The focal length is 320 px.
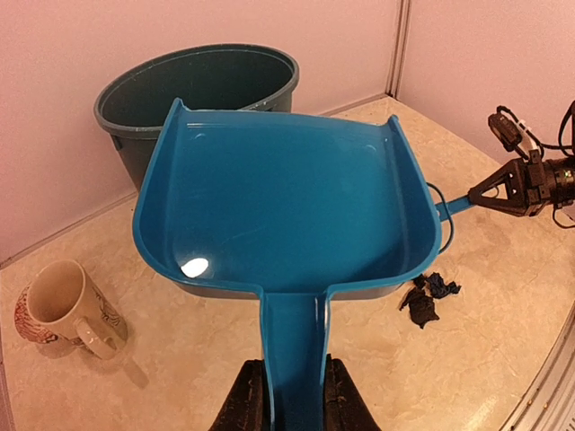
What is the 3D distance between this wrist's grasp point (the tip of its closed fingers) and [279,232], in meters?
0.057

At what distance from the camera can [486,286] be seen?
0.438 metres

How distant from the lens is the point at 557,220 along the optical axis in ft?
1.727

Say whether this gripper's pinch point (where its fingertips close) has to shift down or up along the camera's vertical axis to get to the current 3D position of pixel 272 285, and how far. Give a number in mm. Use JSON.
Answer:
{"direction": "up", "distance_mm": 24}

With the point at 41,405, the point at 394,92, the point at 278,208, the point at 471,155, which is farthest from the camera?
the point at 394,92

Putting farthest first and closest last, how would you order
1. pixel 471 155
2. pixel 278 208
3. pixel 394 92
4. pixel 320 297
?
pixel 394 92, pixel 471 155, pixel 278 208, pixel 320 297

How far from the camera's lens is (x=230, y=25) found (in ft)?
1.719

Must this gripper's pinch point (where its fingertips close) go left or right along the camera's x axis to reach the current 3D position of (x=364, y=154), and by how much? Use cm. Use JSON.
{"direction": "right", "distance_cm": 3.6}

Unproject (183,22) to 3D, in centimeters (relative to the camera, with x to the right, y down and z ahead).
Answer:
(-18.5, -34.2, 47.0)

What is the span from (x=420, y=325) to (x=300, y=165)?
36.3 centimetres

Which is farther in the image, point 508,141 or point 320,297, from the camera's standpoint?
point 508,141

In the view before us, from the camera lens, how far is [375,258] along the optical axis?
127 mm

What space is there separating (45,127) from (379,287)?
585 millimetres

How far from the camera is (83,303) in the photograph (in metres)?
0.293

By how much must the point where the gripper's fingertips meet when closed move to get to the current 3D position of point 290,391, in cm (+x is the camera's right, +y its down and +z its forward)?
(-0.1, -0.1, -1.5)

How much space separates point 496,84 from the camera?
627 millimetres

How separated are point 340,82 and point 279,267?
773 millimetres

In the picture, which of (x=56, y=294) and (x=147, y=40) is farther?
(x=147, y=40)

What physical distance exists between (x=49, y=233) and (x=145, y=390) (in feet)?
1.367

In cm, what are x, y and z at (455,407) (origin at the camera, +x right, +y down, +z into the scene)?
(21.6, 24.7, 31.9)

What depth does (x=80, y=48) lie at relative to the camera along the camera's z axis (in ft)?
1.273

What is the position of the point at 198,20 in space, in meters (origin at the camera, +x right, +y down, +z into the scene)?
(-0.162, -0.352, 0.481)

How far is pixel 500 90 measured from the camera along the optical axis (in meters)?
0.625

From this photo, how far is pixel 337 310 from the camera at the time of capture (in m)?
0.428

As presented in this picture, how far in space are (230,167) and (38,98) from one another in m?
0.491

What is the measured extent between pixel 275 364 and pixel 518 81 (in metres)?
0.819

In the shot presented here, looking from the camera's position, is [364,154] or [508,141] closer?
[364,154]
